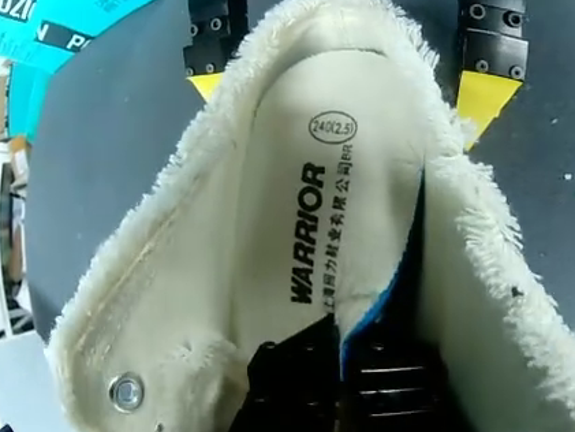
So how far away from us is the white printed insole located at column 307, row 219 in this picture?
Looks like 9.6 centimeters.
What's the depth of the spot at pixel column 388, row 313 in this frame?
Depth: 8.5 centimeters.
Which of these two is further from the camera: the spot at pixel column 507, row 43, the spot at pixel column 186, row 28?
The spot at pixel column 186, row 28 is more distant.
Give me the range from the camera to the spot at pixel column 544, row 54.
It's 7.8 centimeters away.
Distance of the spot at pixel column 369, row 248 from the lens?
The spot at pixel column 369, row 248 sits about 8.9 centimeters away.
